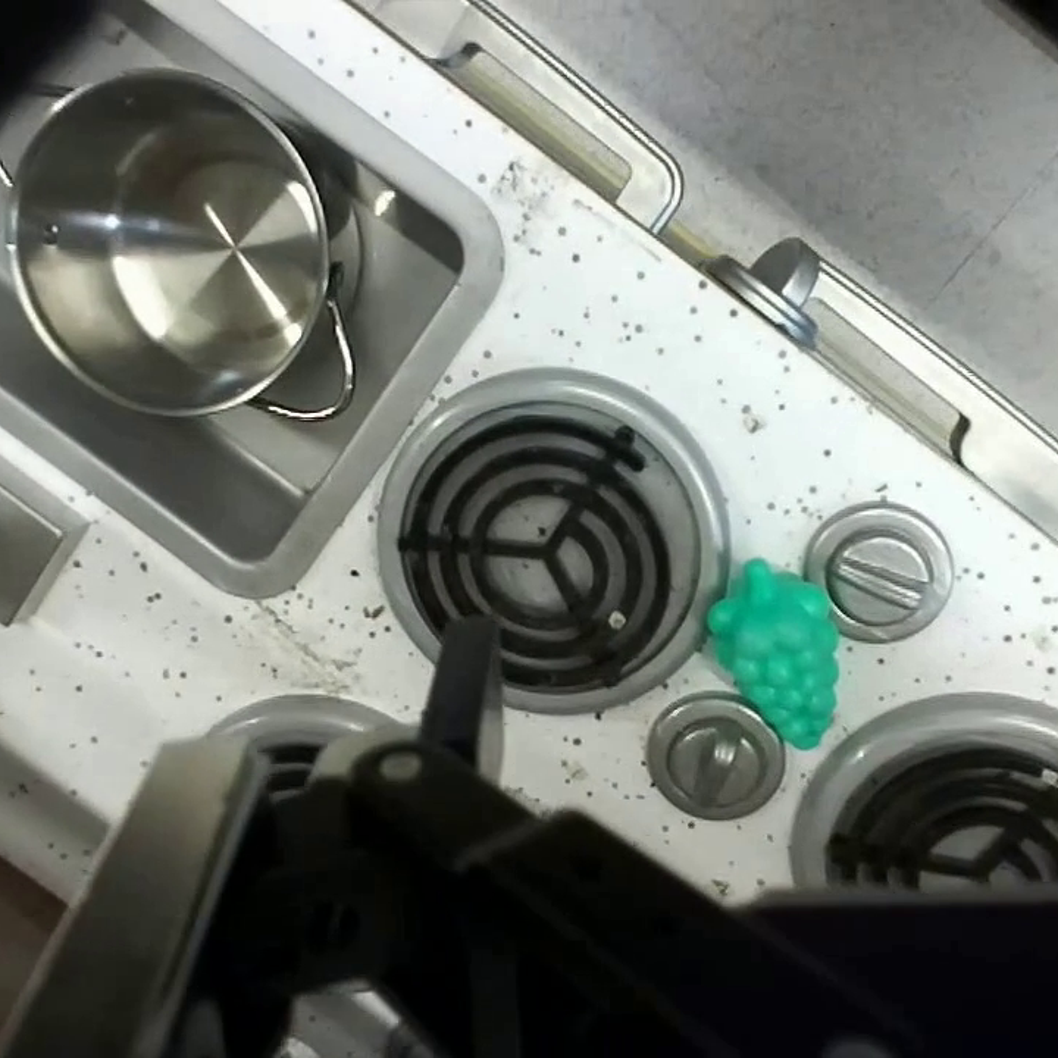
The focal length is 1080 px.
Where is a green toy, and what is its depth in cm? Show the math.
Location: (769, 622)
Edges: (729, 591), (835, 697)
Size in pixels = √((835 - 729)² + (697 - 591)²) = 150 px
Actual size ≈ 5.6 cm
Depth = focal length × actual size / size in pixels = 1080 × 5.6 / 150 = 40.3 cm
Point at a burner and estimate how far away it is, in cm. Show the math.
Location: (554, 531)
Edges: (405, 444), (700, 627)
Size in pixels = √((700 - 405)² + (627 - 444)²) = 347 px
Actual size ≈ 12.9 cm
Depth = focal length × actual size / size in pixels = 1080 × 12.9 / 347 = 40.1 cm
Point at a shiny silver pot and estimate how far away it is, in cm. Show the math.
Location: (169, 232)
Edges: (137, 70), (204, 414)
Size in pixels = √((204 - 137)² + (414 - 70)²) = 350 px
Actual size ≈ 12.3 cm
Depth = focal length × actual size / size in pixels = 1080 × 12.3 / 350 = 38.0 cm
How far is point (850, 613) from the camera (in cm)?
39.4
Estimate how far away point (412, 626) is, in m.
0.420
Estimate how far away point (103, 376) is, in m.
0.418
